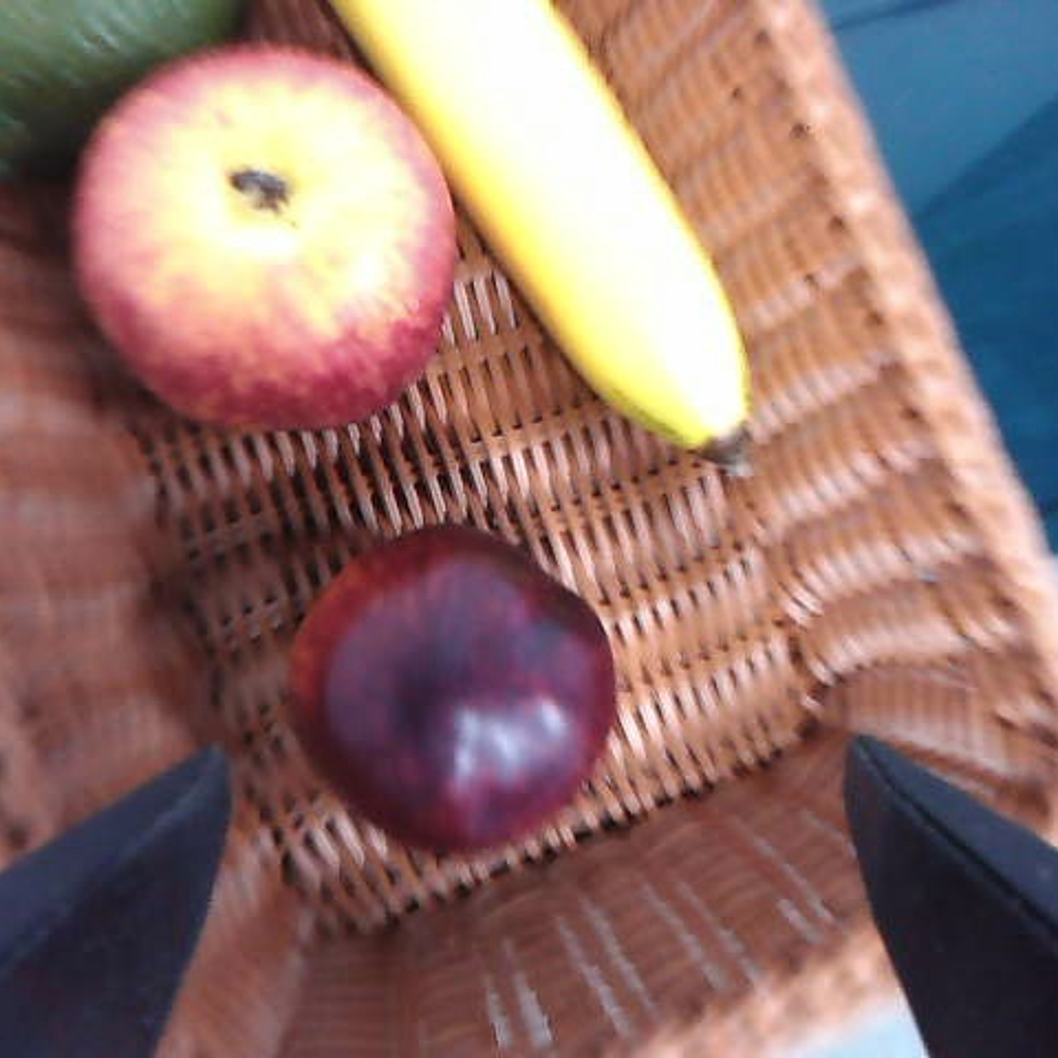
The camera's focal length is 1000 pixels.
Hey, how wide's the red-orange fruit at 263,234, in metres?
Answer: around 0.068m
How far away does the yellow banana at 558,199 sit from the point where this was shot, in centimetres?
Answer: around 20.9cm
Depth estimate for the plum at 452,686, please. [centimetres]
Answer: around 17.1cm
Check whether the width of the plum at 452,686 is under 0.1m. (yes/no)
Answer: yes
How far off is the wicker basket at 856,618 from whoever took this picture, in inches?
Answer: around 8.9in
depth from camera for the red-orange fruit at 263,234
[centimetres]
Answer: around 17.1cm
